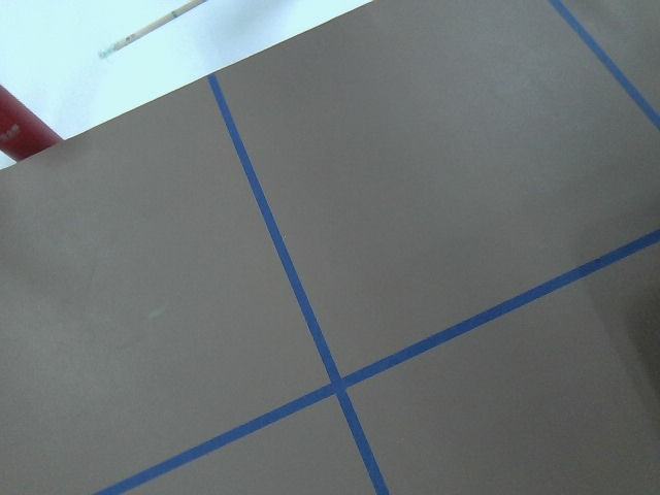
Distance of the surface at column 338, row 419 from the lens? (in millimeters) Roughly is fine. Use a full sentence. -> The surface at column 338, row 419 lies at roughly 437 mm from the camera.
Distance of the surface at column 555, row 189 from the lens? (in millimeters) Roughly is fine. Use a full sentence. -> The surface at column 555, row 189 lies at roughly 481 mm from the camera.
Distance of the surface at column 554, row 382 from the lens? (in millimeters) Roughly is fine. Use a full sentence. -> The surface at column 554, row 382 lies at roughly 422 mm from the camera.
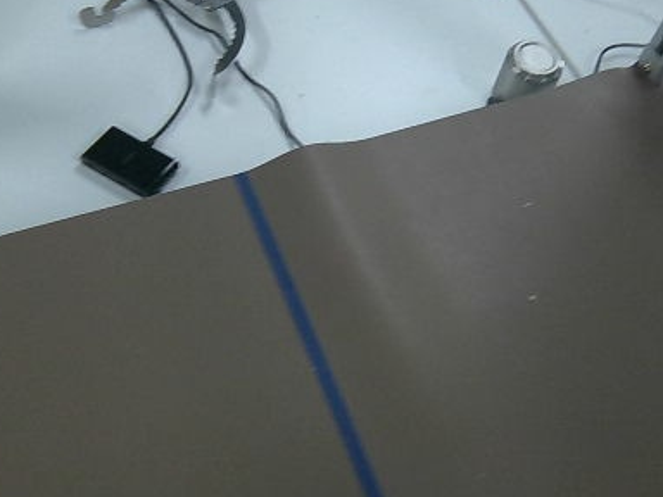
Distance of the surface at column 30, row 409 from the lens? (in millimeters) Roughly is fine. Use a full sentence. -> The surface at column 30, row 409 lies at roughly 485 mm from the camera.
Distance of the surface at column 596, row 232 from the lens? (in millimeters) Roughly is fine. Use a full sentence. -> The surface at column 596, row 232 lies at roughly 601 mm from the camera.
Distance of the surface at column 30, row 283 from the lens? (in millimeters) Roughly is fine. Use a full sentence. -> The surface at column 30, row 283 lies at roughly 528 mm from the camera.
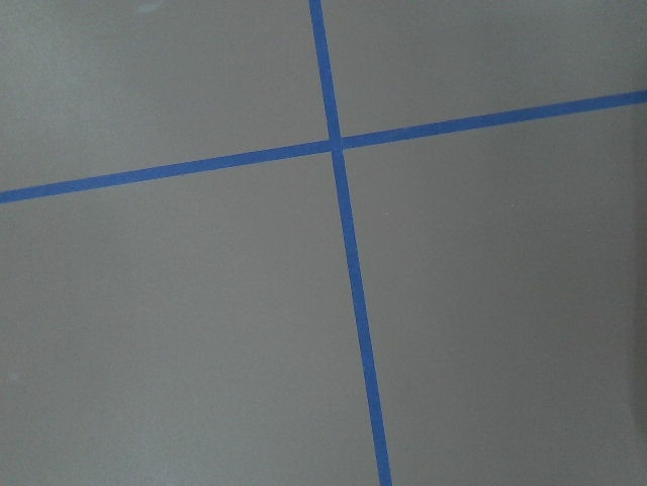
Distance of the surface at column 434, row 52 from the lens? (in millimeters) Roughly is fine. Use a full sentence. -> The surface at column 434, row 52 lies at roughly 408 mm from the camera.
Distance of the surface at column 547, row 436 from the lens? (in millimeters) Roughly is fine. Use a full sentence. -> The surface at column 547, row 436 lies at roughly 396 mm from the camera.
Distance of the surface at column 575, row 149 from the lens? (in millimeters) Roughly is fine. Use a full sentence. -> The surface at column 575, row 149 lies at roughly 400 mm from the camera.
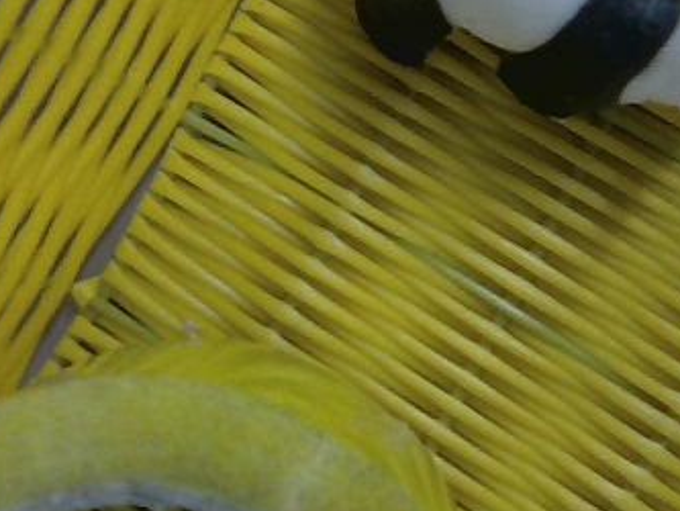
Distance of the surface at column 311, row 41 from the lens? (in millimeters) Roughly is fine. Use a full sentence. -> The surface at column 311, row 41 lies at roughly 208 mm from the camera.
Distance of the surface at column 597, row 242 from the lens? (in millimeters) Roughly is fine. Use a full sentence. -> The surface at column 597, row 242 lies at roughly 202 mm from the camera.
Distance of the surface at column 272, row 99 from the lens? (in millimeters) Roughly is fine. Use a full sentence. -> The surface at column 272, row 99 lies at roughly 209 mm from the camera.
